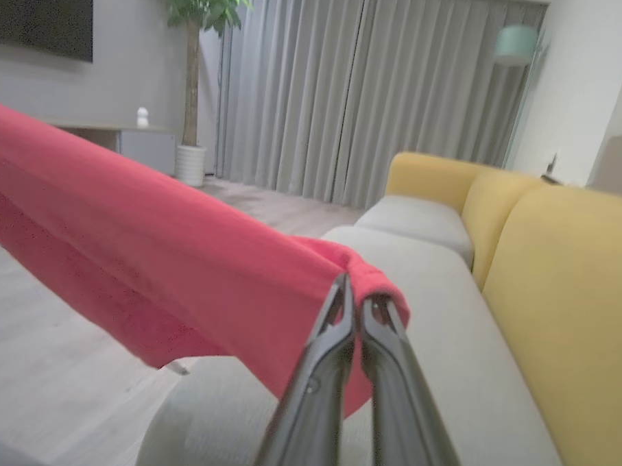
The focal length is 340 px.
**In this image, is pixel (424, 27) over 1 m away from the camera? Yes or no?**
Yes

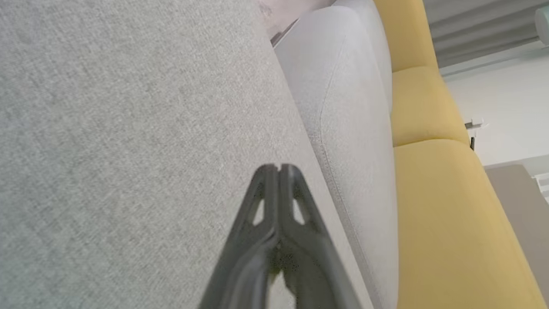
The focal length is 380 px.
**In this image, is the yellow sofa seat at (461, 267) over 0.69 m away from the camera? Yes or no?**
Yes

